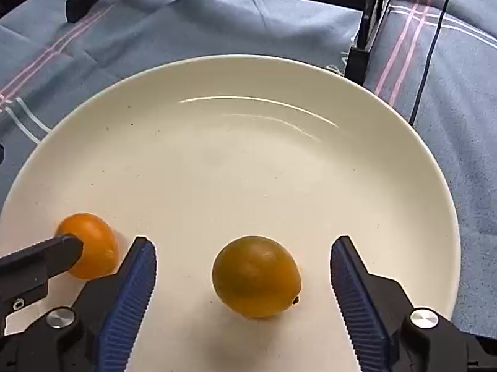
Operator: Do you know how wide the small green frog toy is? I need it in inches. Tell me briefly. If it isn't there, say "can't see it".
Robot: can't see it
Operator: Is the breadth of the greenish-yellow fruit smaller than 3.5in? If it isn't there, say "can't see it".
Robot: yes
